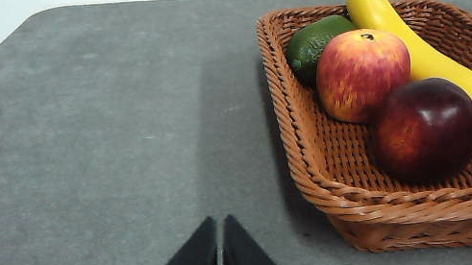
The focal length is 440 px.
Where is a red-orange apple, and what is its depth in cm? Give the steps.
Pixel: (363, 63)
Endpoints: (363, 29), (363, 122)
Apparent size = 122 − 29 = 93 px
Physical size ≈ 7.2 cm
Distance from the camera = focal length × physical size / apparent size = 440 × 7.2 / 93 = 34.1 cm
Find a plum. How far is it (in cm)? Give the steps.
Pixel: (423, 131)
Endpoints: (400, 179), (453, 83)
Apparent size = √((453 − 400)² + (179 − 83)²) = 110 px
Physical size ≈ 6.8 cm
Distance from the camera = focal length × physical size / apparent size = 440 × 6.8 / 110 = 27.2 cm
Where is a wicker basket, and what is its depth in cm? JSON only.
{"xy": [381, 214], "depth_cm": 20.5}
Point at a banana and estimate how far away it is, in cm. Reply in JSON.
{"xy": [370, 9], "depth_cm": 39.4}
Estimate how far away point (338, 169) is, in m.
0.307
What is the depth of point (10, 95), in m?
0.449
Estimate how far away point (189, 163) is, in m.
0.338
